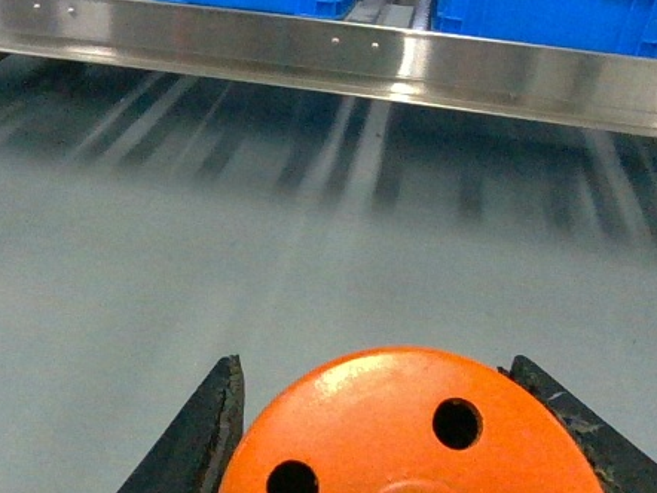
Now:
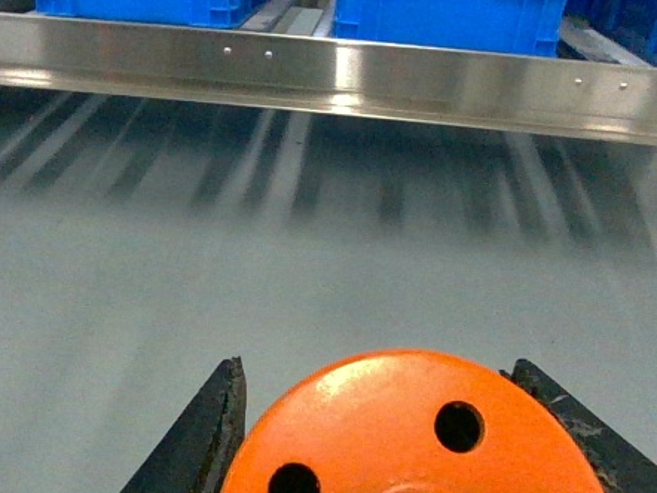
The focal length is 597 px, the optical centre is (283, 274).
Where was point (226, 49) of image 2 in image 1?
[334, 40]
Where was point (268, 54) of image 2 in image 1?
[374, 45]
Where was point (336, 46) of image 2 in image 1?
[440, 42]
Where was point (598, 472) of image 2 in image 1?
on the gripper
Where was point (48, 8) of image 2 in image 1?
out of view
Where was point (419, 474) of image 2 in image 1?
on the gripper
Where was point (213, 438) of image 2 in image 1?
on the gripper
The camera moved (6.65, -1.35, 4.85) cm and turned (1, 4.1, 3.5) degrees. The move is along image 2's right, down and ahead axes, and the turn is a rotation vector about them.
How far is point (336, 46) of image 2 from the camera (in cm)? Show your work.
In image 1: (440, 42)
Lens distortion: small
Corrected for the turn = (440, 42) rotated by (-1, -4.1, -3.5) degrees = (381, 50)
Parallax in x = 381 - 336 = 45 px
Pixels from centre = 381 - 283 = 98 px
Depth = (focal length * move right - pixels from centre * move ahead) / parallax = (597 * 6.65 - 98 * 4.85) / 45 = (3970.05 - 475.3) / 45 = 3494.75 / 45 = 77.7 cm
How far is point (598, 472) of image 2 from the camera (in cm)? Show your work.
In image 1: it moves with the camera, so can't triangulate
Depth by eye ~ 7.2 cm
